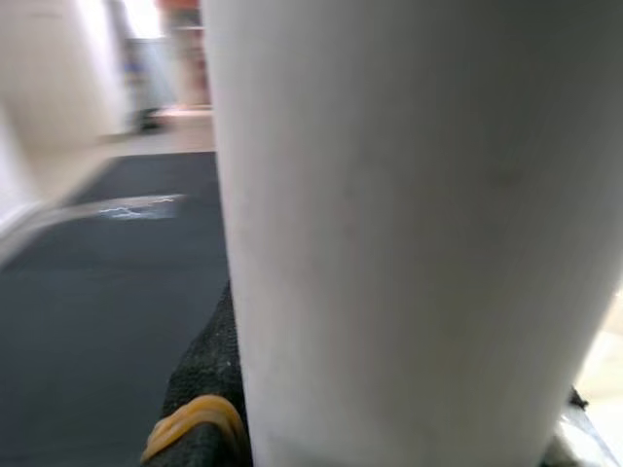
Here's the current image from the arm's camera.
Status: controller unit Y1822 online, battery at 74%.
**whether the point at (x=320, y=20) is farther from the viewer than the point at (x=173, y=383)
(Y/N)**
N

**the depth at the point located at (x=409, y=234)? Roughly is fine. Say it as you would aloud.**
Two inches

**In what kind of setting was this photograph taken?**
It appears to be an indoor setting.

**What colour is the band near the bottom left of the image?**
The band is yellowish-orange.

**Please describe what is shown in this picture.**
A large, smooth, pale grey object with a rounded surface fills much of the view, with a dark, flat surface and a blurred background to the left and part of a dark, textured gripper finger with a yellowish-orange band at the bottom.

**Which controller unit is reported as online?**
The controller unit reported as online is Y1822.

